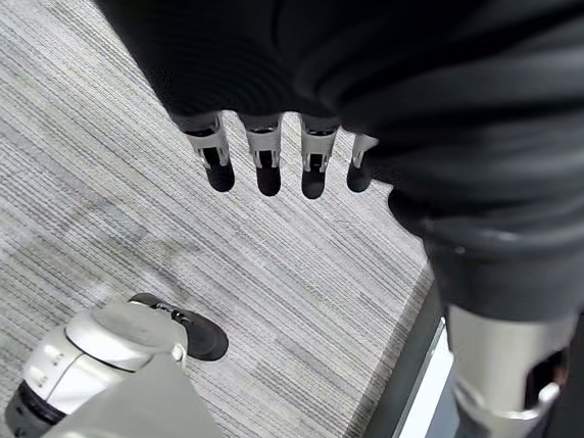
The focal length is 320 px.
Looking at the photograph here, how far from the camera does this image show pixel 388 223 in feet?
2.505

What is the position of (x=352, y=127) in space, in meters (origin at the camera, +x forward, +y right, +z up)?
(0.064, 0.012, 0.018)

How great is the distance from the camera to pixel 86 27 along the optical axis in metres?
0.606

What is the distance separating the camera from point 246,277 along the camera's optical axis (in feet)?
2.029

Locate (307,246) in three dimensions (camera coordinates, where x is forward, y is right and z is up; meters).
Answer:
(0.676, 0.034, -0.059)

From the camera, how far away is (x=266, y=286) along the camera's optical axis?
0.629 meters

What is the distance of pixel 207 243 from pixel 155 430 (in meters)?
0.469

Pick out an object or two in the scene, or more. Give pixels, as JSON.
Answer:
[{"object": "floor", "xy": [99, 174]}]

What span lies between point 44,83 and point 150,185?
0.230m

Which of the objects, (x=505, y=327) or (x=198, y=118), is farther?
(x=198, y=118)

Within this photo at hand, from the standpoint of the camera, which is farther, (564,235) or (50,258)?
(50,258)

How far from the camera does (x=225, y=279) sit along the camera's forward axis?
604 millimetres

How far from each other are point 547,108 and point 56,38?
0.758 metres

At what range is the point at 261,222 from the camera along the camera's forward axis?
2.137ft

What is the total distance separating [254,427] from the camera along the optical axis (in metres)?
0.570

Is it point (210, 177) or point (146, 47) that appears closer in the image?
point (146, 47)

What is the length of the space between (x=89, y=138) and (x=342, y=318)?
0.578m

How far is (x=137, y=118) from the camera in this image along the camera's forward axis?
60.5 cm
